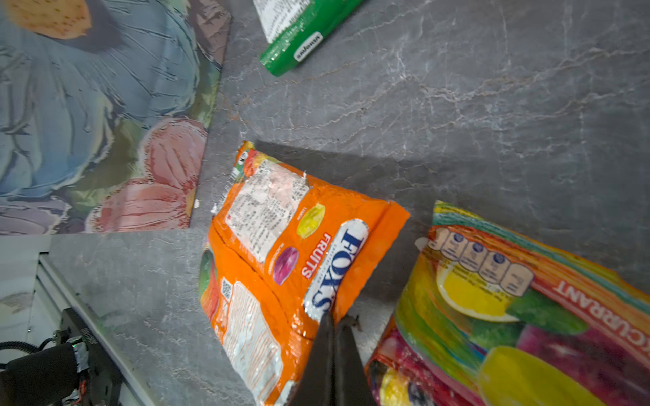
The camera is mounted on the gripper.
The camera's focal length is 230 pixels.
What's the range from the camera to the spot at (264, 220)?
~13.5 cm.
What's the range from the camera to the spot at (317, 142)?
~16.9 cm.
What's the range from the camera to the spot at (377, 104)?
~14.9 cm.
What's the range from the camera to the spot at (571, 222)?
~10.3 cm.
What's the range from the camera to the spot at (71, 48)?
~13.2 cm.
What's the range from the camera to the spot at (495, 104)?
~11.9 cm.
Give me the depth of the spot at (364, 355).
~14.2 cm.
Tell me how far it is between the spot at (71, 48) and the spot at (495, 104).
~23.7 cm.
